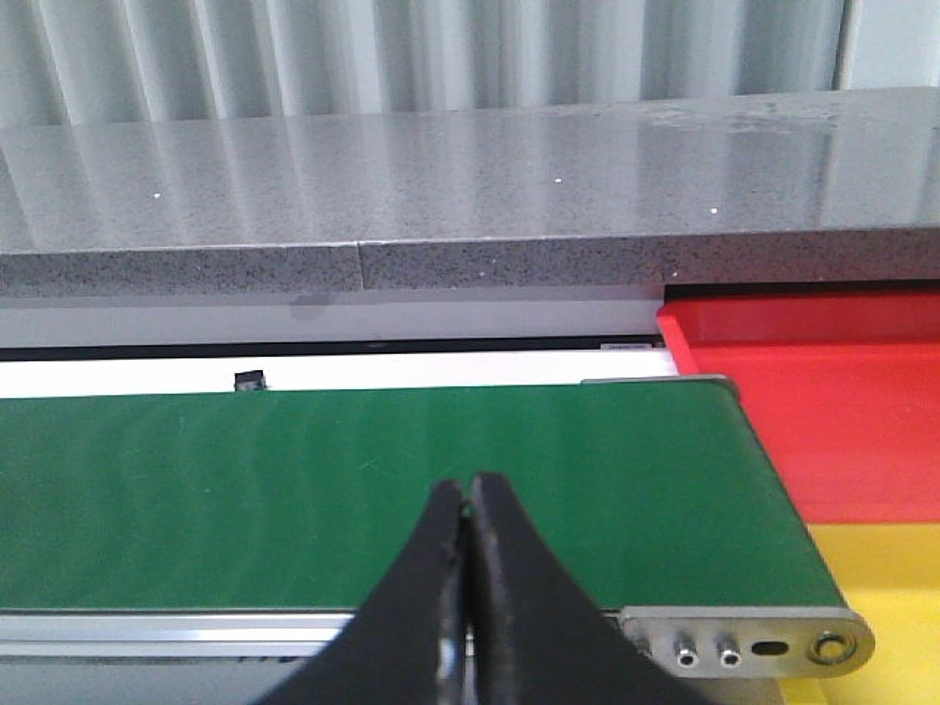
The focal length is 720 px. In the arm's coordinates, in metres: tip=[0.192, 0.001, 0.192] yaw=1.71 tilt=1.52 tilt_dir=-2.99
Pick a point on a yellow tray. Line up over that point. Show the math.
Yellow tray: pixel (889, 589)
Going straight down, the gripper lands: below the image
Error right in the image ≈ 0.166 m
Error up in the image ≈ 0.162 m
Image right, in the arm's axes = (cos(yaw), sin(yaw)) = (cos(1.71), sin(1.71)) = (-0.139, 0.990)
Image up, in the arm's axes = (-sin(yaw), cos(yaw)) = (-0.990, -0.139)
Move = error right × image right + error up × image up = 0.166 × (-0.139, 0.990) + 0.162 × (-0.990, -0.139) = (-0.183, 0.142) m
New position = tip + move = (0.192, 0.001) + (-0.183, 0.142) = (0.009, 0.143) m
Length of the move = √((-0.183)² + 0.142²) = 0.232 m
Already lined up (within 0.02 m)? 0.232 ≥ 0.02, so no
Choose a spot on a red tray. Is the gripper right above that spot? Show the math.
Red tray: pixel (824, 397)
Going straight down, the gripper lands: below the image
Error right in the image ≈ 0.208 m
Error up in the image ≈ 0.323 m
Image right, in the arm's axes = (cos(yaw), sin(yaw)) = (cos(1.71), sin(1.71)) = (-0.139, 0.990)
Image up, in the arm's axes = (-sin(yaw), cos(yaw)) = (-0.990, -0.139)
Move = error right × image right + error up × image up = 0.208 × (-0.139, 0.990) + 0.323 × (-0.990, -0.139) = (-0.349, 0.161) m
New position = tip + move = (0.192, 0.001) + (-0.349, 0.161) = (-0.157, 0.162) m
Length of the move = √((-0.349)² + 0.161²) = 0.384 m
Lined up (within 0.02 m)? 0.384 ≥ 0.02, so no
